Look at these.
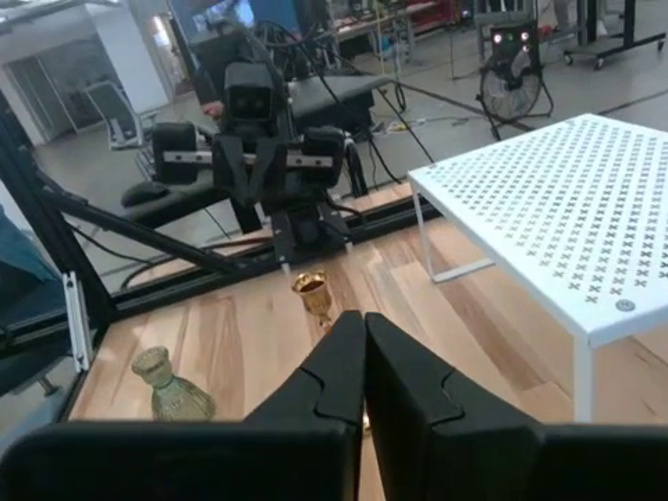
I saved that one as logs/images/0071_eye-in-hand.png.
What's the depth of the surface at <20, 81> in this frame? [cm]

427

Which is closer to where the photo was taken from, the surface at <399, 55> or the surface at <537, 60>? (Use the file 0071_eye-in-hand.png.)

surface at <537, 60>

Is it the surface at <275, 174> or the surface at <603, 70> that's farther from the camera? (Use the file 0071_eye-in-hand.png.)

surface at <603, 70>

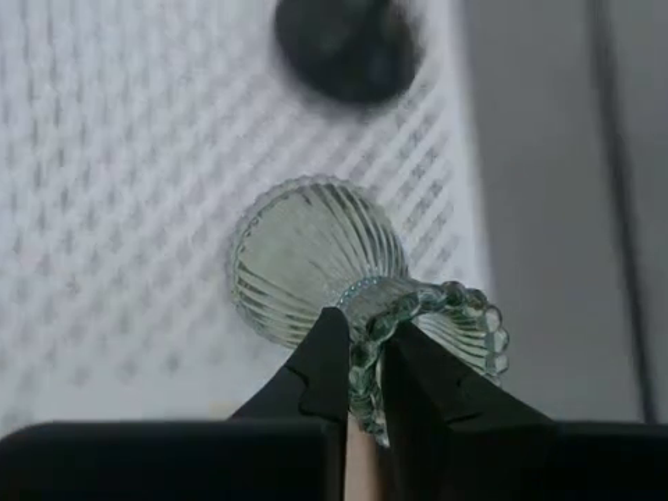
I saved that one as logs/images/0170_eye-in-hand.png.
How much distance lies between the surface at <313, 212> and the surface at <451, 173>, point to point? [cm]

10

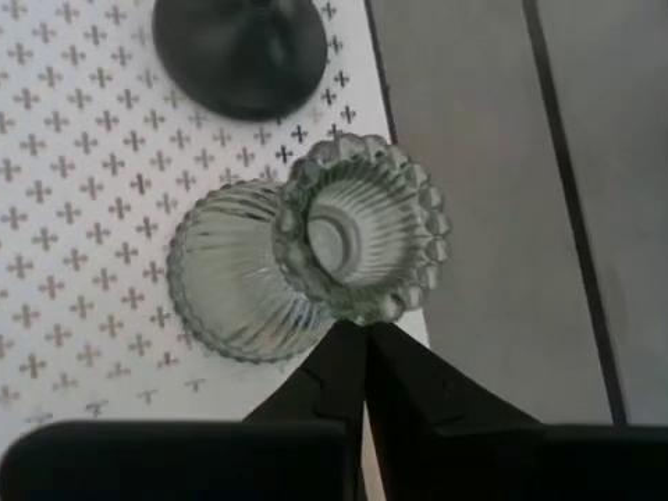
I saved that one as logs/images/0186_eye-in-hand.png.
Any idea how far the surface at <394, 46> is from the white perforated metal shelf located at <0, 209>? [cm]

138

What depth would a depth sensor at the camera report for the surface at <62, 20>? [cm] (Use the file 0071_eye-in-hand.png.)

411

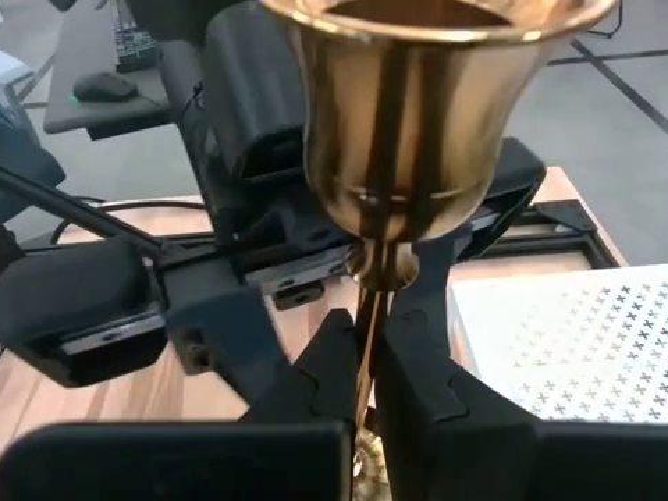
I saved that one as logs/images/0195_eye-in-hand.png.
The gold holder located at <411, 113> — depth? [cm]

6

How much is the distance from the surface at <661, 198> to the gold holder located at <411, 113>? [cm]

230

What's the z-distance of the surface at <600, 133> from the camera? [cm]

225

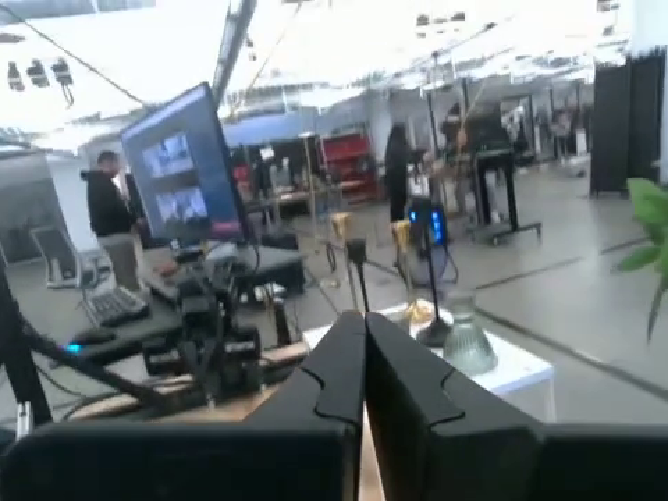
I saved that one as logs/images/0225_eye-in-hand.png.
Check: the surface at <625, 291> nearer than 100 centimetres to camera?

no

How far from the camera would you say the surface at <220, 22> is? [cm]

414

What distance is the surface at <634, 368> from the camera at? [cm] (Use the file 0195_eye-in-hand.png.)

31

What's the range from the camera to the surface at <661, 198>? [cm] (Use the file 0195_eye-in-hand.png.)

191

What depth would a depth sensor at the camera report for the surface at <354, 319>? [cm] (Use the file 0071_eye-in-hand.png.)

10

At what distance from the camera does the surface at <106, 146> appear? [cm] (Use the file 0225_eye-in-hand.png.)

412

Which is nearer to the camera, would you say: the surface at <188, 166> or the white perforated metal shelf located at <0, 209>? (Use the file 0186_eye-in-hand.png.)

white perforated metal shelf located at <0, 209>

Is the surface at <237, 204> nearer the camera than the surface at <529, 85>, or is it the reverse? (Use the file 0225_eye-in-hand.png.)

surface at <237, 204>

